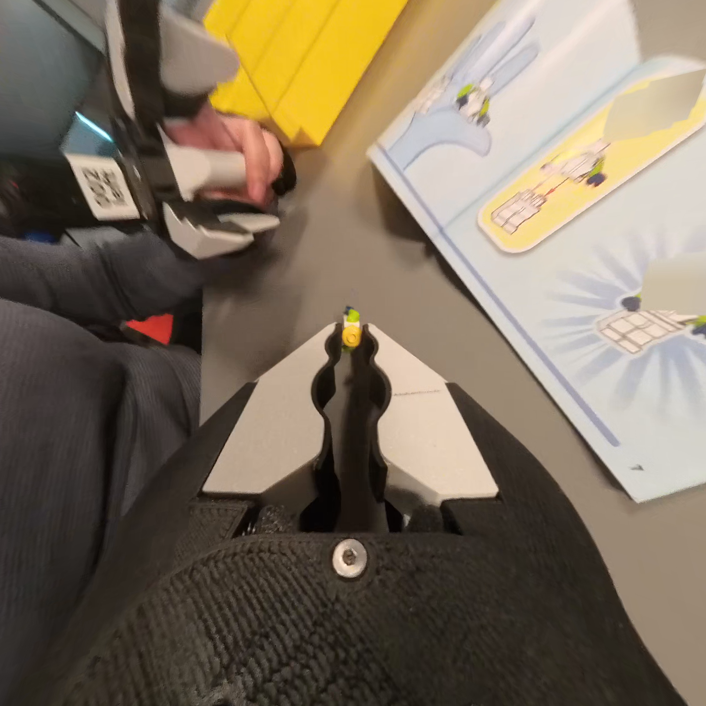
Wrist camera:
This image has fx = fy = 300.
**Question:** Estimate depth: the grey desk @ (382, 267).
**Answer:** approximately 7.2 in

**Question:** Estimate the camera's range to the point at (136, 363).
**Answer:** approximately 12.1 in

**Question:** Work out how far the point at (137, 21) is from the point at (481, 382).
**Answer:** approximately 8.4 in

**Question:** Is the point at (216, 266) in front of the point at (137, 21), as seen from the camera?
**Answer:** no

**Question:** What's the distance to the point at (481, 382) from the camera position?
**Answer:** approximately 4.9 in

